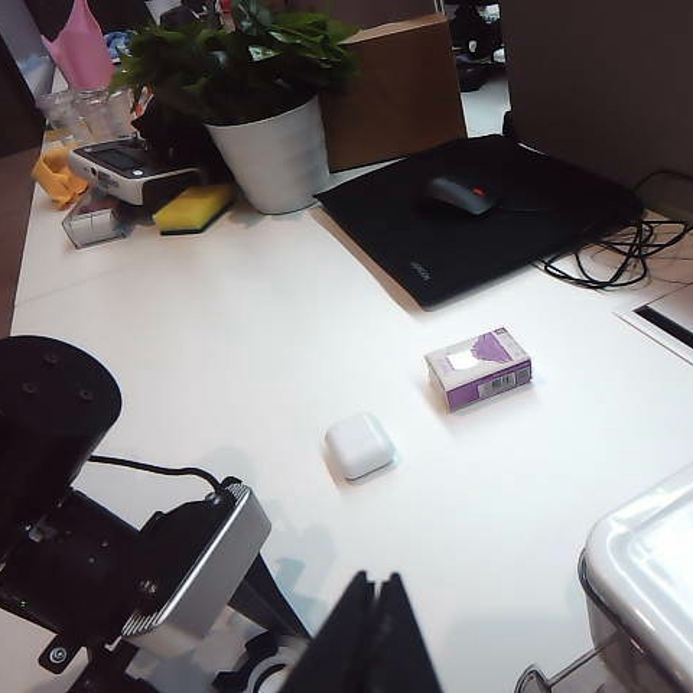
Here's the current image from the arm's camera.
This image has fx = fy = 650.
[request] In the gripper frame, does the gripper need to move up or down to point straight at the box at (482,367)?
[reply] down
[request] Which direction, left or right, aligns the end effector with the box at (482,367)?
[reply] right
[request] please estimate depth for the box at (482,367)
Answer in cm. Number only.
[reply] 52.5
